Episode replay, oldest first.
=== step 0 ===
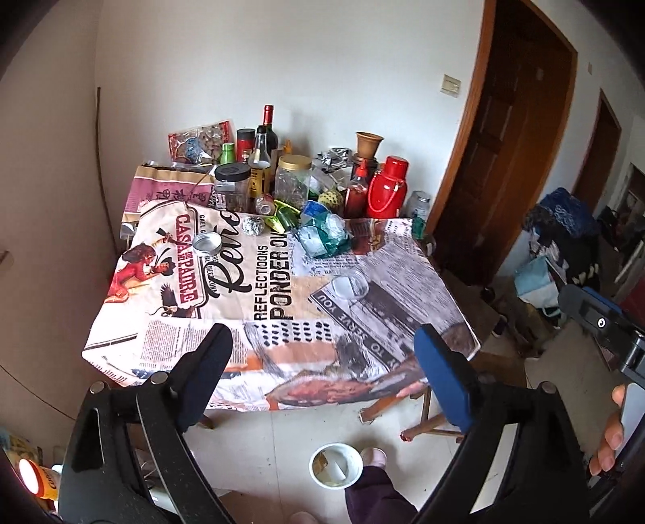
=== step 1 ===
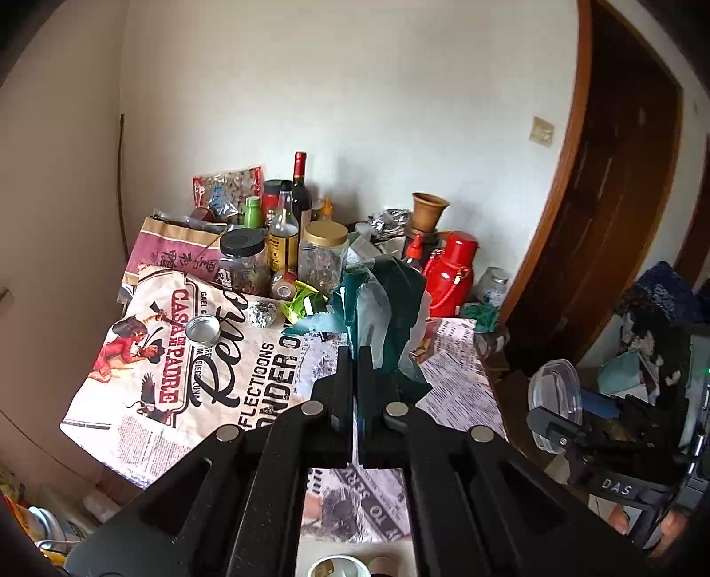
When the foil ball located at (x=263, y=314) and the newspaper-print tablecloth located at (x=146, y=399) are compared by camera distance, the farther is the foil ball.
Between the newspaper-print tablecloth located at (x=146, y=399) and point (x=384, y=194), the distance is seventy-seven centimetres.
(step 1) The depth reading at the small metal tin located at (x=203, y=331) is forty-six centimetres.
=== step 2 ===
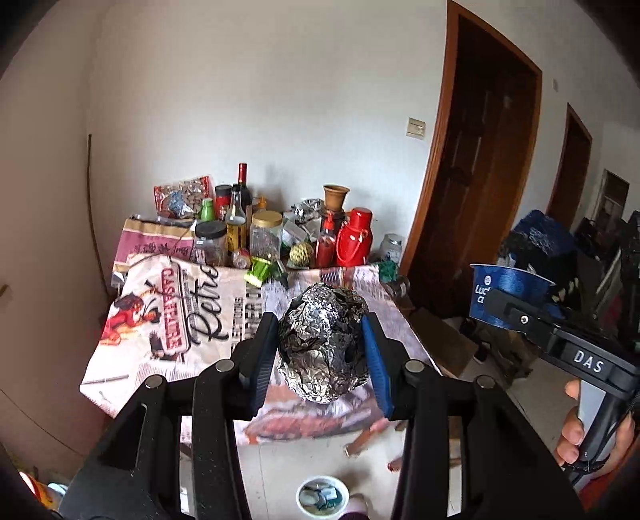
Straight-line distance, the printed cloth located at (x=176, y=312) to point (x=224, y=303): thirteen centimetres.
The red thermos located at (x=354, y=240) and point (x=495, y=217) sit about one hundred thirty-three centimetres from each other.
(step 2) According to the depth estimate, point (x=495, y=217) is one hundred thirty-nine centimetres from the camera.
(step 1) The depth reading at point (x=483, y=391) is forty-four centimetres.
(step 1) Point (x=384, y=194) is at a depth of seventy-seven centimetres.
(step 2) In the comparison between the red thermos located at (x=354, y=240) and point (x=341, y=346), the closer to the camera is point (x=341, y=346).
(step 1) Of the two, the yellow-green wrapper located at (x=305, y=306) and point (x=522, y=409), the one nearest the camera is the yellow-green wrapper located at (x=305, y=306).
